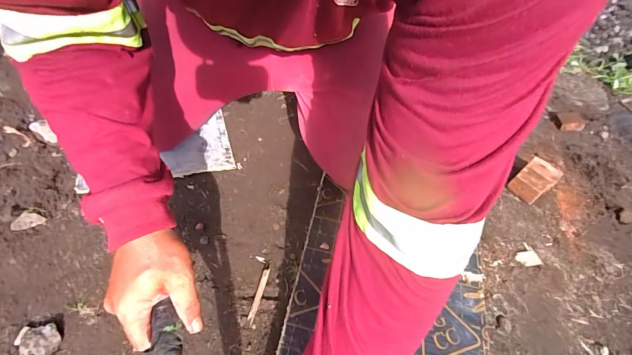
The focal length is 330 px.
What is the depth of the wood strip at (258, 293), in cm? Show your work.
Opposite edges: (267, 267), (249, 325)
Real span ≈ 8.6 cm
Apparent span = √((267 − 249)² + (325 − 267)²) = 61 px
Depth = focal length × real span ÷ apparent span = 330 × 8.6 ÷ 61 = 46.5 cm
